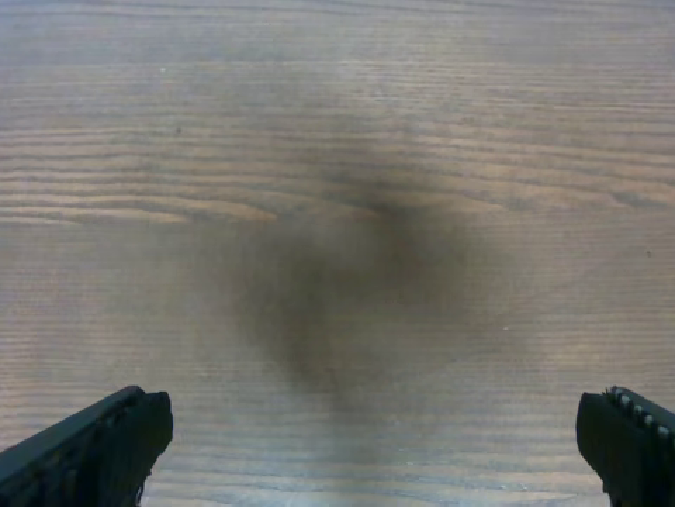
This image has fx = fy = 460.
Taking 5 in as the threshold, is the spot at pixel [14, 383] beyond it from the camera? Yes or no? Yes.
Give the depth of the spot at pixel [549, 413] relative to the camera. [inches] 10.3 in.
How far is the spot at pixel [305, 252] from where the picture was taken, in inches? 12.2 in.
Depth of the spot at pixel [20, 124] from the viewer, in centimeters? 36.4 cm.
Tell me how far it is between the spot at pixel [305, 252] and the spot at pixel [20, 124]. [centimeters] 24.4 cm.
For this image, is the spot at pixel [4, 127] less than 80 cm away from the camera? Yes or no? Yes.
